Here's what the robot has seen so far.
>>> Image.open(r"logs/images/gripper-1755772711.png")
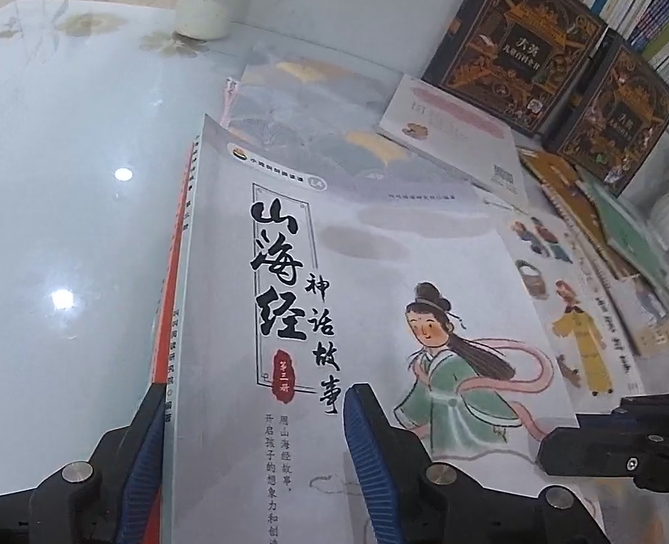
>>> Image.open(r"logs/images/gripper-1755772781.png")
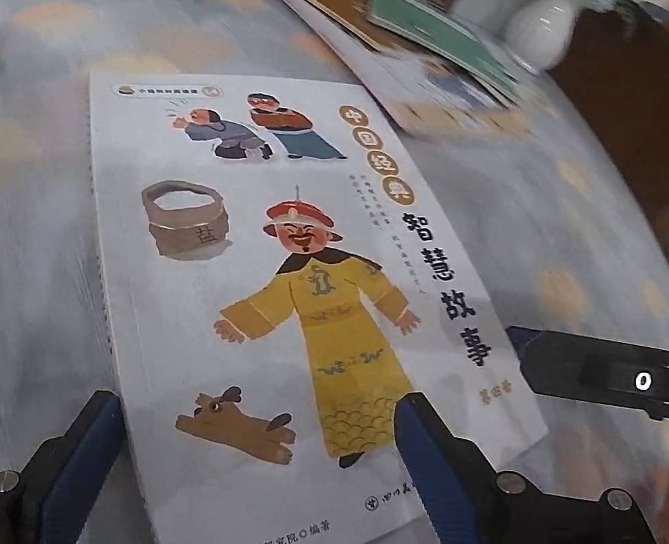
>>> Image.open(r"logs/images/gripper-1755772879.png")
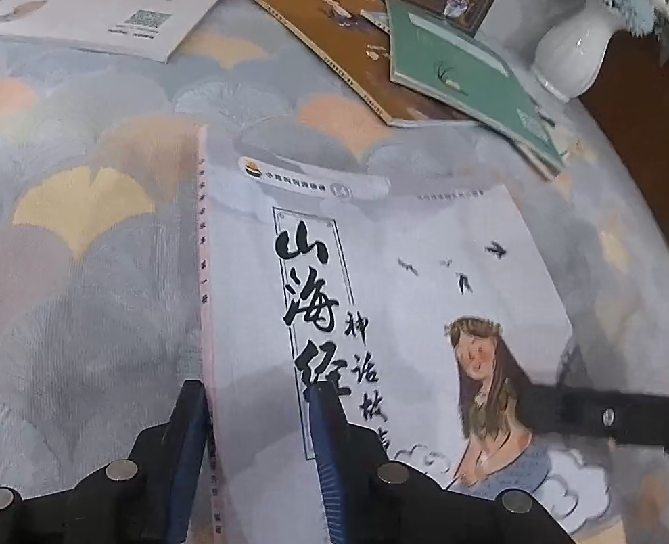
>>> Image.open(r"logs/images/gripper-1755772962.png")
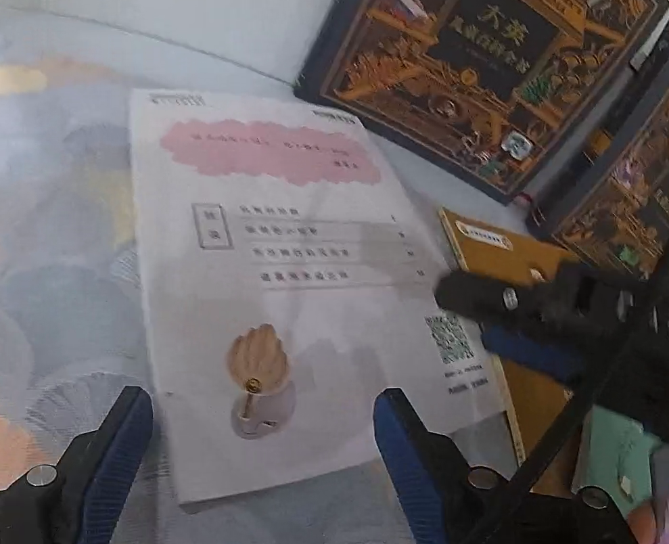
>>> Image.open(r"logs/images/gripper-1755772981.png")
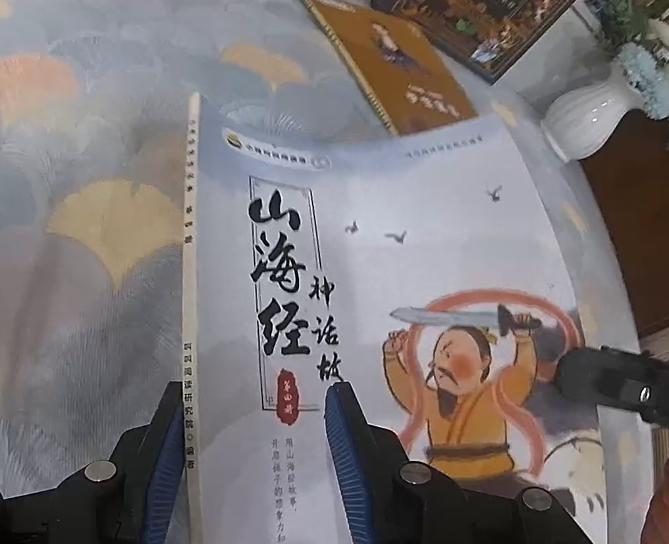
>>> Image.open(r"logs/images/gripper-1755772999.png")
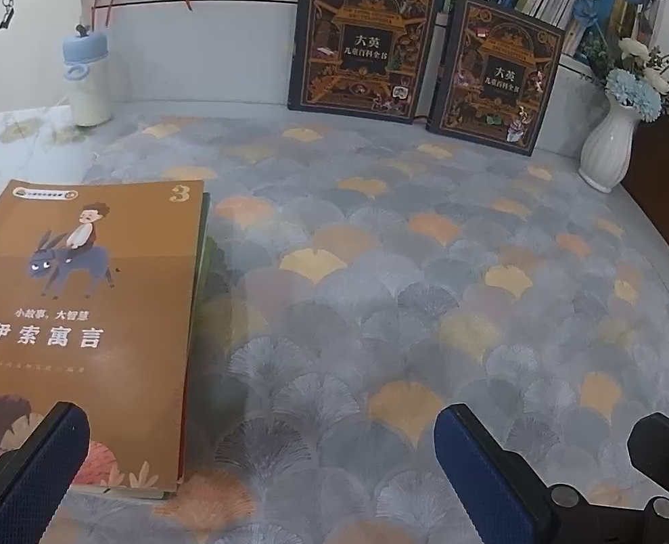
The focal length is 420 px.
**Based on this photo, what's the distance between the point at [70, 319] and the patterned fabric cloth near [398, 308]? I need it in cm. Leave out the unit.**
23.7

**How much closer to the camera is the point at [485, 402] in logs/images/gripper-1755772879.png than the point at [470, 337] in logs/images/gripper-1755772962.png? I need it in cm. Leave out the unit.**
8.0

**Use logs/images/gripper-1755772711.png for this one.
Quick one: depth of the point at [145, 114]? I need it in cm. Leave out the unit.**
27.1

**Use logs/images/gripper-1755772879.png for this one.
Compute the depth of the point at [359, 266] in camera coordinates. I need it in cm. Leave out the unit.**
16.6

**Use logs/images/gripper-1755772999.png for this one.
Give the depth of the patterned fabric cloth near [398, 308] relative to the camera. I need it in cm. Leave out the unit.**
32.9

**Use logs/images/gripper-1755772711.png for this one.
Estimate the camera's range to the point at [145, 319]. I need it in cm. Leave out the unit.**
17.6

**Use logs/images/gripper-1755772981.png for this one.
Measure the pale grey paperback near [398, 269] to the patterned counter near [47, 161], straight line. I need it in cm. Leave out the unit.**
15.3

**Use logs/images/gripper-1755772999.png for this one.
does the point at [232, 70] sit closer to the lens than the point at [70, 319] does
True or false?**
false

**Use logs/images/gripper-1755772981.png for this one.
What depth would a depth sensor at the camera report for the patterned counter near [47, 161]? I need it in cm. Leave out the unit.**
13.3

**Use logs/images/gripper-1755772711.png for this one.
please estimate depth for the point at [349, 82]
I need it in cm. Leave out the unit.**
42.6

